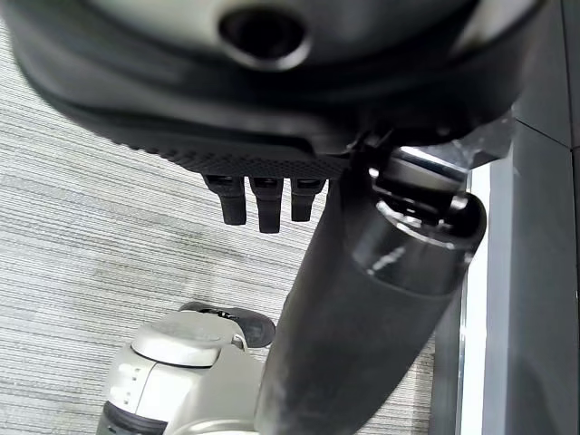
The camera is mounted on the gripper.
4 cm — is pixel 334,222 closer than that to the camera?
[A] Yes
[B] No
B
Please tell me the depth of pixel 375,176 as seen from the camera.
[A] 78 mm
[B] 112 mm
A
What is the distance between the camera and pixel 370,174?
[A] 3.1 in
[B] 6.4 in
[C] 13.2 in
A
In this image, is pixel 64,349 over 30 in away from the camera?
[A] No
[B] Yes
A
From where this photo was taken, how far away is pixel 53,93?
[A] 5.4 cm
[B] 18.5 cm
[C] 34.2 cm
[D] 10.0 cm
A
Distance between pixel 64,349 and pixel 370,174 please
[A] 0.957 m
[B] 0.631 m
B
